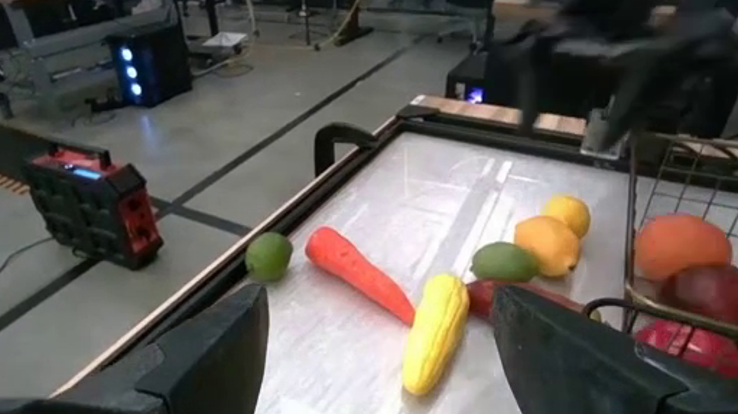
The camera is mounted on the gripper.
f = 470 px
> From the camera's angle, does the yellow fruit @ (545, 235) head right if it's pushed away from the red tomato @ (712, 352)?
no
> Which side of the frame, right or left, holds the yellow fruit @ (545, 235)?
right
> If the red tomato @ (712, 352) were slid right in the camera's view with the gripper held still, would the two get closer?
no
